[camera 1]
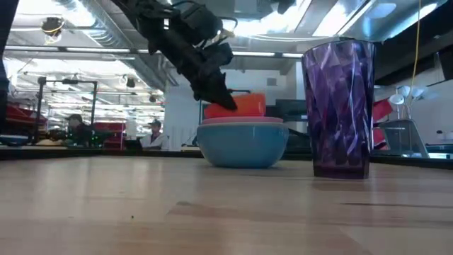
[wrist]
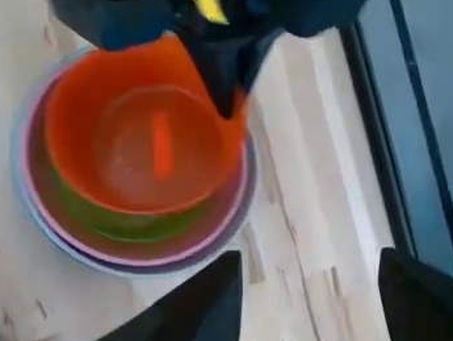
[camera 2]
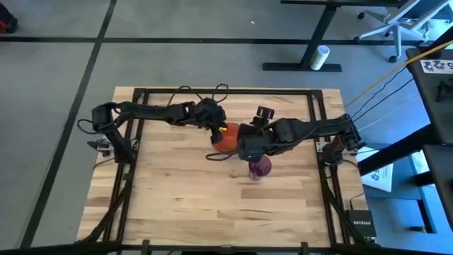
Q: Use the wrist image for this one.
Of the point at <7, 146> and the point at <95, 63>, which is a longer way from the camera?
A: point at <7, 146>
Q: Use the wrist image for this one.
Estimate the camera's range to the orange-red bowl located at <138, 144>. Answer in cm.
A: 31.1
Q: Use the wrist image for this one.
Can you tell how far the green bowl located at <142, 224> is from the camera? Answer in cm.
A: 30.3
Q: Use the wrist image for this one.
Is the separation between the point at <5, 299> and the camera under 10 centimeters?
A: No
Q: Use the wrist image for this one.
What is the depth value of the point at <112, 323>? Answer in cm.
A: 34.6
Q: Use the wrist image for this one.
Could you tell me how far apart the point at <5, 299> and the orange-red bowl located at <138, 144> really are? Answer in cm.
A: 14.7
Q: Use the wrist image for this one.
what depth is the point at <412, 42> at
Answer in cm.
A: 171.5
